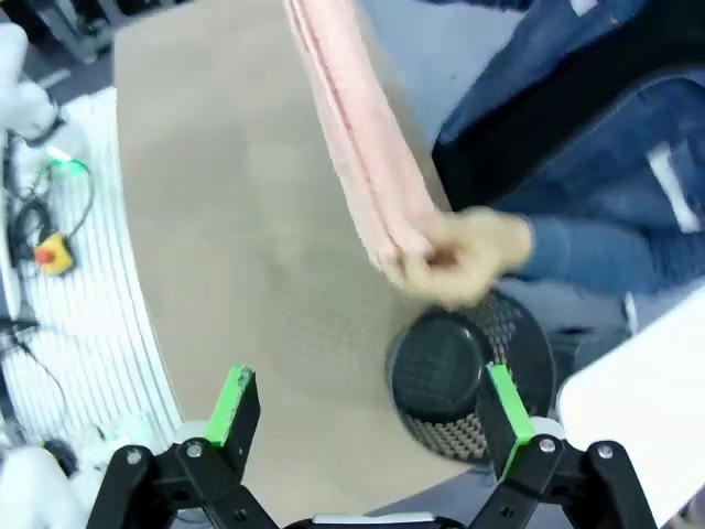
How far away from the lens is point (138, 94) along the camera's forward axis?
0.718 meters

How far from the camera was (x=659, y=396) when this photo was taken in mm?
741

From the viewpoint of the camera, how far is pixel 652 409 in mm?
735

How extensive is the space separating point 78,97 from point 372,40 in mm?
1817

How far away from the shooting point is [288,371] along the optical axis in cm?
67.1

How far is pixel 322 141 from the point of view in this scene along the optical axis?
73.7 centimetres

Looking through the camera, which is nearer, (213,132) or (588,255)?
(588,255)

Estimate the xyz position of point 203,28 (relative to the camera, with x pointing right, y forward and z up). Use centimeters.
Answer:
(-34.8, 75.4, 56.2)

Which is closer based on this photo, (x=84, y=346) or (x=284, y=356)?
(x=284, y=356)

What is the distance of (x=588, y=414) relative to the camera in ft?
2.365

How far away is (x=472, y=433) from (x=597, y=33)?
0.599 metres

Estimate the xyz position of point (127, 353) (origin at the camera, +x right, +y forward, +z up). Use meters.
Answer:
(-0.501, 0.772, -0.180)

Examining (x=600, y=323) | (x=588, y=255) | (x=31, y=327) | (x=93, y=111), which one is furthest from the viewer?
(x=600, y=323)

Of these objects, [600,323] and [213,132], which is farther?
[600,323]

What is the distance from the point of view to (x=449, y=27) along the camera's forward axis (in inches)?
72.80

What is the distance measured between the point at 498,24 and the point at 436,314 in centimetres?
204.3

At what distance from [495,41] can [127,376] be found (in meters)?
2.275

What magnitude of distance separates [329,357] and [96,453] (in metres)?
0.547

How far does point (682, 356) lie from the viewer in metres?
0.765

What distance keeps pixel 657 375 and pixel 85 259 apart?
140.1cm

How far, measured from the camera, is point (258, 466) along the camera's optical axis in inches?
25.17

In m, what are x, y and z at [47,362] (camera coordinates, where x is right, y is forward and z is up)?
(-0.744, 0.749, -0.219)

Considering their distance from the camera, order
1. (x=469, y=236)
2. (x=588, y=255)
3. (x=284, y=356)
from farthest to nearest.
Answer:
1. (x=284, y=356)
2. (x=588, y=255)
3. (x=469, y=236)
